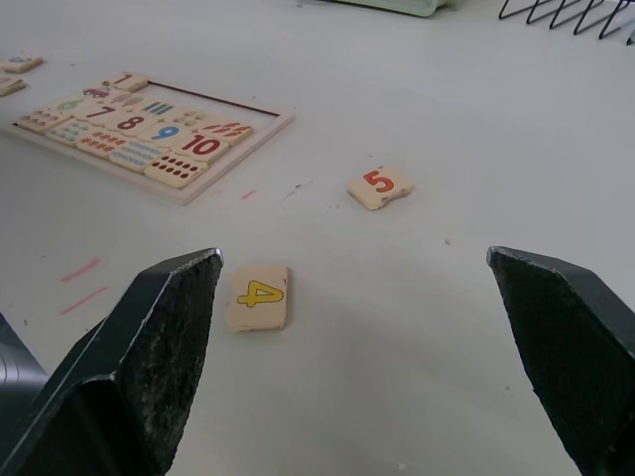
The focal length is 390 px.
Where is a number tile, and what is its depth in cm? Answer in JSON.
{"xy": [256, 307], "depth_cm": 17.2}
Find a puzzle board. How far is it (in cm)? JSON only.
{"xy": [102, 138], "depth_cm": 28.8}
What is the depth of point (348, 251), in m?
0.20
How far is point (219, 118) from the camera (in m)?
0.30
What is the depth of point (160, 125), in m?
0.30
